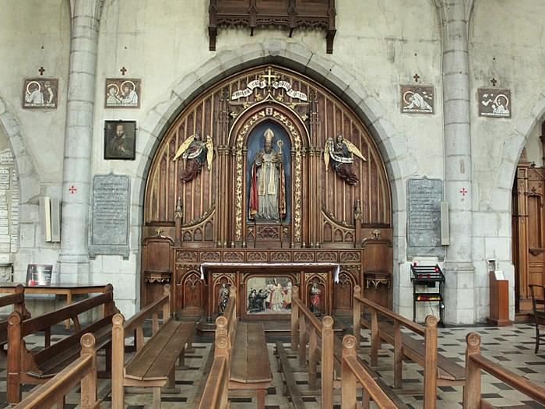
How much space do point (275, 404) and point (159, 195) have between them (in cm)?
552

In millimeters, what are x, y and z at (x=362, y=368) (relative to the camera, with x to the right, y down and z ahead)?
(502, 913, 2967)

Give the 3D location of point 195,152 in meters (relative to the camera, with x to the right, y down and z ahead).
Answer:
(-1.34, -0.91, 9.24)

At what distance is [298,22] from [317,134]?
1931mm

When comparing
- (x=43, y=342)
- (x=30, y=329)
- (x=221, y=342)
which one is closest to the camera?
(x=221, y=342)

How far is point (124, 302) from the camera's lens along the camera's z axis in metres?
8.63

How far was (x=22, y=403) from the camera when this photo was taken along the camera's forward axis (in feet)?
7.26

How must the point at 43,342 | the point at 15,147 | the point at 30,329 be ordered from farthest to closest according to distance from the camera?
the point at 15,147
the point at 43,342
the point at 30,329

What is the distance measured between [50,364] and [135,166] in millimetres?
4923

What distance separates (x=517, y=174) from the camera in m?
9.94

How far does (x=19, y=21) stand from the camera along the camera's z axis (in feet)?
29.3

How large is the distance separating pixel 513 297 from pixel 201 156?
5832 millimetres

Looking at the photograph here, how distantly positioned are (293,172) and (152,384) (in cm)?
612

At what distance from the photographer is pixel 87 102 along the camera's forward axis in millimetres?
8609

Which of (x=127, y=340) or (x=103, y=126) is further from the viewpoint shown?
(x=103, y=126)

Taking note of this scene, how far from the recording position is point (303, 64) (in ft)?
30.3

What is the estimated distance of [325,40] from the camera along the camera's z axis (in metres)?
9.30

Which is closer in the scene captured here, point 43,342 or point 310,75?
point 43,342

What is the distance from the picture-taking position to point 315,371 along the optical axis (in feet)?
16.6

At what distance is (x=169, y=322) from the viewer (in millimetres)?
5878

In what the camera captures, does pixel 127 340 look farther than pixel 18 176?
No

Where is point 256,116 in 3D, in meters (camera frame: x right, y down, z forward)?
(-0.29, -1.58, 9.51)

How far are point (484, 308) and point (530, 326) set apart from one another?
0.74 m
